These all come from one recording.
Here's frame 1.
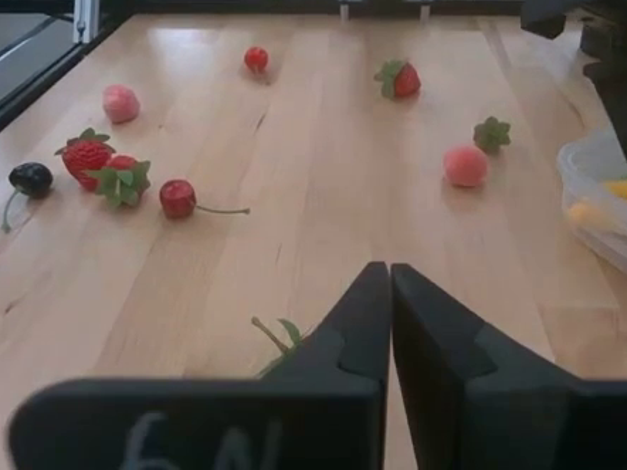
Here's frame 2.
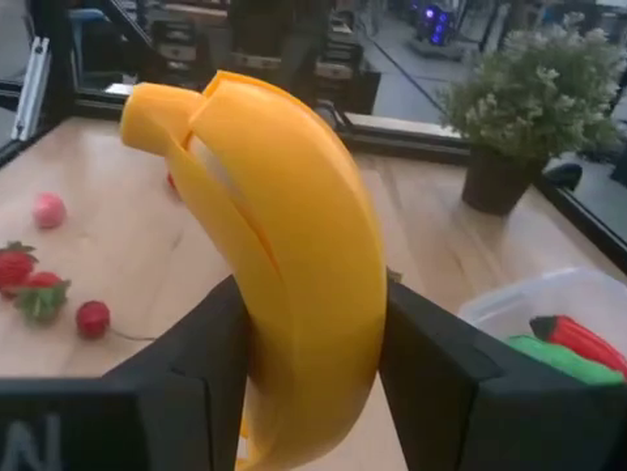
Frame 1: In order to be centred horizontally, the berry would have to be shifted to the left.
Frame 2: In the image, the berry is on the left.
